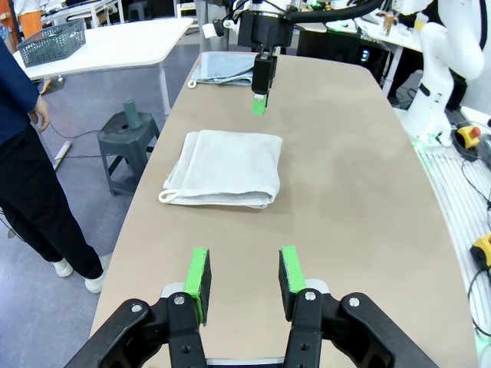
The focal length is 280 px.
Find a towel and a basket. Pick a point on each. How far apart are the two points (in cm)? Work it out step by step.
Towel: pixel (224, 168), depth ≈ 52.0 cm
Basket: pixel (54, 44), depth ≈ 92.0 cm
Difference across the image ≈ 102.3 cm
Depth difference = 92.0 − 52.0 = 40.0 cm
Total distance = √(difference across the image² + depth difference²) = √(102.3² + 40.0²) = 109.8 cm
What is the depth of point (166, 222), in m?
0.438
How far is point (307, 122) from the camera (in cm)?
62.9
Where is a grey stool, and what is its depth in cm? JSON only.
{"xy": [120, 141], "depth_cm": 127.4}
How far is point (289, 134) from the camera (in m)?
0.597
